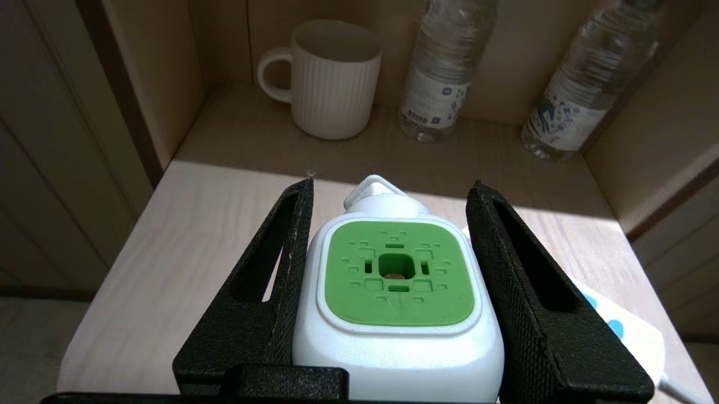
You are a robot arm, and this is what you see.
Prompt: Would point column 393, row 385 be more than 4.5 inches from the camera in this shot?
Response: Nope.

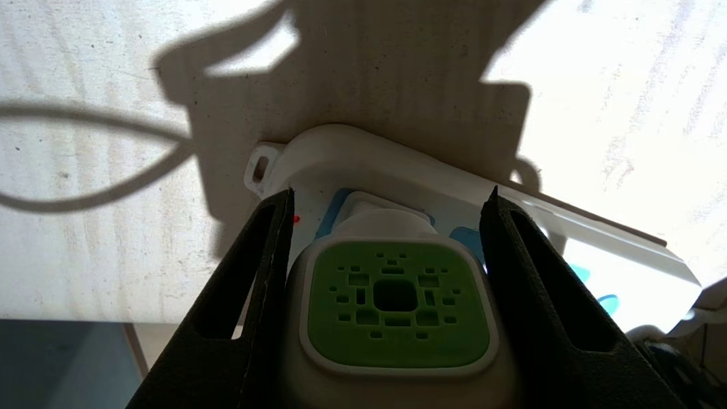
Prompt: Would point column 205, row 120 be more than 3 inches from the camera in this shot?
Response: Yep.

